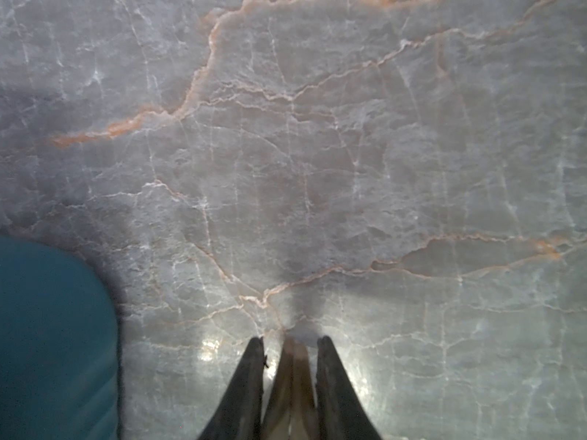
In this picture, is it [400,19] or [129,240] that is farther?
[129,240]

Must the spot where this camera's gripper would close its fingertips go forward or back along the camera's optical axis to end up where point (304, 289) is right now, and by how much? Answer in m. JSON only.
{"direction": "forward", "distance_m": 0.023}

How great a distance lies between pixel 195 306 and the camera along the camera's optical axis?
127 millimetres

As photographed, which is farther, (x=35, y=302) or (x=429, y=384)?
(x=429, y=384)

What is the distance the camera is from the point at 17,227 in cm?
13.4

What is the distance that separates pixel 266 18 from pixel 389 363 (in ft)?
0.51

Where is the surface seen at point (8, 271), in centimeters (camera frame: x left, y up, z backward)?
(11.5, -1.9, -9.6)

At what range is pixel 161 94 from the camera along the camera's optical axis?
11.5 cm

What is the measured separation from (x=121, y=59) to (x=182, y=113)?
39 mm

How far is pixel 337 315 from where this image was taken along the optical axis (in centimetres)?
11.9

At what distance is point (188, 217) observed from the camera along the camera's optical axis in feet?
0.40

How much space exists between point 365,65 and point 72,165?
0.500 ft

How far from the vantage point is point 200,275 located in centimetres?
12.5

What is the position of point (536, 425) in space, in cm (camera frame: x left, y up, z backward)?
(-10.7, -8.5, -11.5)

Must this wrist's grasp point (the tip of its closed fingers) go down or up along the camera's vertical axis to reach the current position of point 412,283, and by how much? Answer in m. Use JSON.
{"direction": "up", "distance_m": 0.022}

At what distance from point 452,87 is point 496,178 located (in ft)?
0.13

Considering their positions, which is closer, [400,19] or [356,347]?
[400,19]

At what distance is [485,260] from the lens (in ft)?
0.35

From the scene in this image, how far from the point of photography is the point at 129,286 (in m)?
0.13

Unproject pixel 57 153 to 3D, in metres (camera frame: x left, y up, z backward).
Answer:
(0.125, 0.033, -0.125)

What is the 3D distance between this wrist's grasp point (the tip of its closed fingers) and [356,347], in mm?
41

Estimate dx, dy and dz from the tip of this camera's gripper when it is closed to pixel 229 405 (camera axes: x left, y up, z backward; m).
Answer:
(0.014, 0.004, 0.033)

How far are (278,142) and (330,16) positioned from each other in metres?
0.05

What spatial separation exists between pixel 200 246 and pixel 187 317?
0.121 feet

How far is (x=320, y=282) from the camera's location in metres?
0.12
